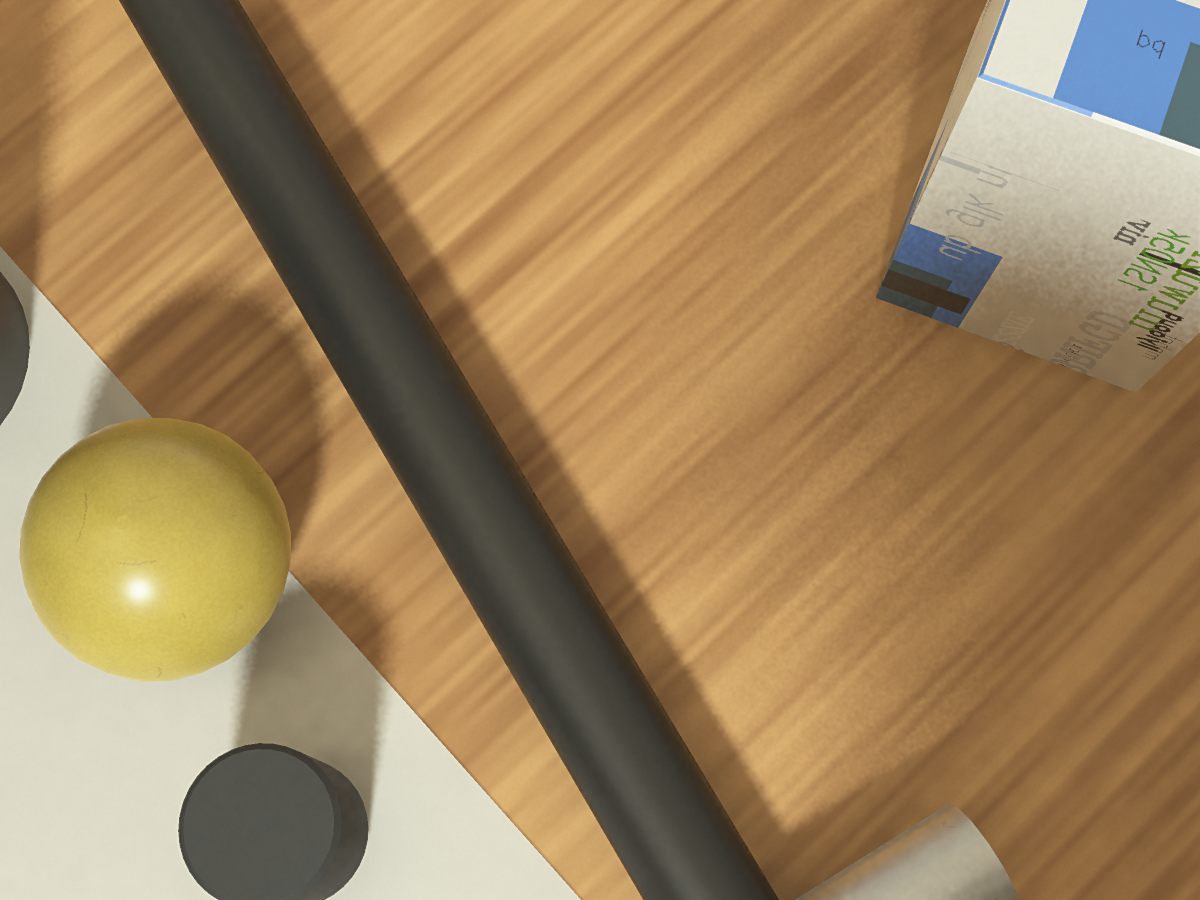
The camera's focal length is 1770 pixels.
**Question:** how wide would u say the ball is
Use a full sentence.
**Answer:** The real-world width of the ball is close to 5.5cm.

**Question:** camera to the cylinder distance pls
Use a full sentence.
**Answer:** In camera coordinates, the cylinder has a depth of 35.3cm.

